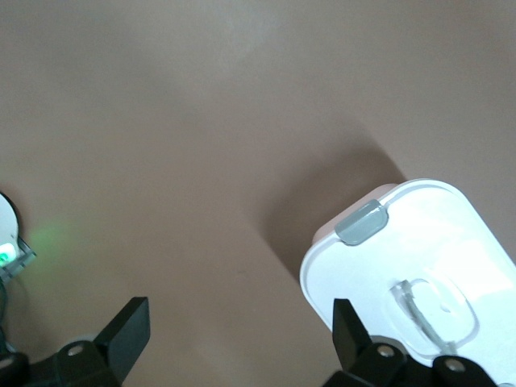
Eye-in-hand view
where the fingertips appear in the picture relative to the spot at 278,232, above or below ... below
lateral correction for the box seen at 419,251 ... right
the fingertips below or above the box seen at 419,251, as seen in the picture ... below
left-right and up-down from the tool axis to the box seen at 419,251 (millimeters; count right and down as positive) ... [212, 27]
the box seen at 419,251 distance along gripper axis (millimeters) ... 229
